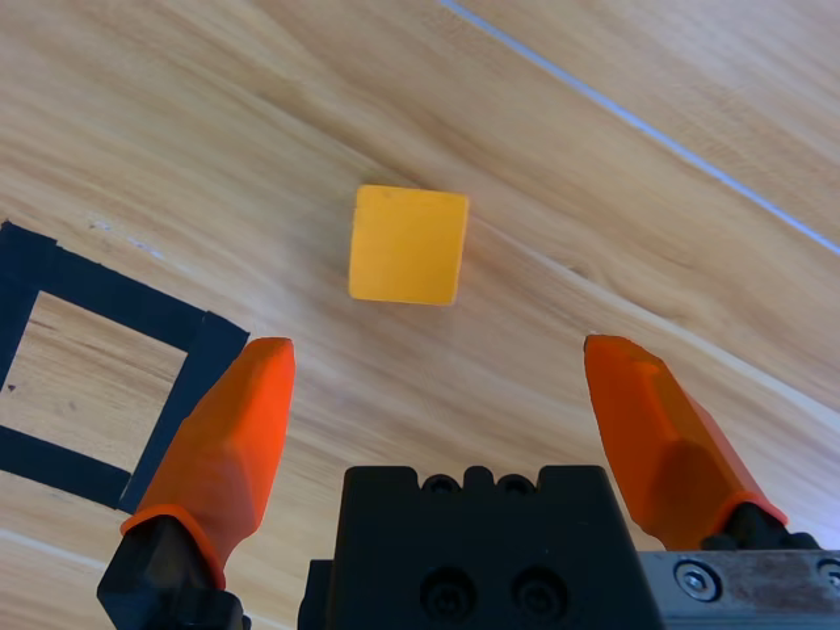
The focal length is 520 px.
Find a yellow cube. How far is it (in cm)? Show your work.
Position in the image: (407, 243)
Edges: (350, 240), (462, 252)
Size in pixels = √((462 − 350)² + (252 − 240)²) = 113 px
True size ≈ 3.9 cm
Distance = focal length × true size / size in pixels = 520 × 3.9 / 113 = 17.9 cm
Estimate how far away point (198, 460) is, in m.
0.096
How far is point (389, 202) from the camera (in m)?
0.173
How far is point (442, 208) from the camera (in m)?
0.175
